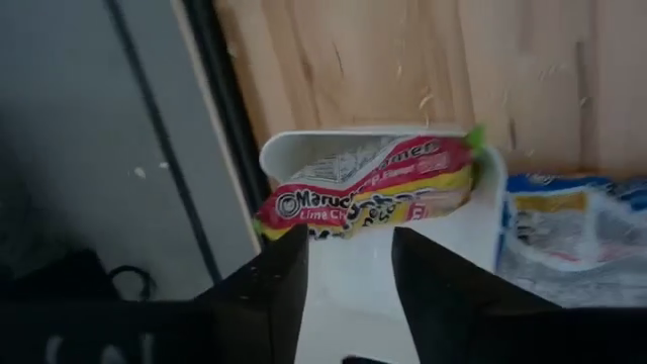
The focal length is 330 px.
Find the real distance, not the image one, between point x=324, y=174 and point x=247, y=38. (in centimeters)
~15.5 centimeters.
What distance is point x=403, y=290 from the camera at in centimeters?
~9.5 centimeters.
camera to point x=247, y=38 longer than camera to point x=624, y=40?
Yep.
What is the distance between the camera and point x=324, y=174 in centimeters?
~17.7 centimeters.
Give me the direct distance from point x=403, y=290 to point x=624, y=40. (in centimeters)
~20.8 centimeters.
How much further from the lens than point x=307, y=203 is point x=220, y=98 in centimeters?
~9.9 centimeters.
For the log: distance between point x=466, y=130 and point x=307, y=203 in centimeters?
~13.0 centimeters.
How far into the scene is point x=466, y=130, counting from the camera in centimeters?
~22.9 centimeters.
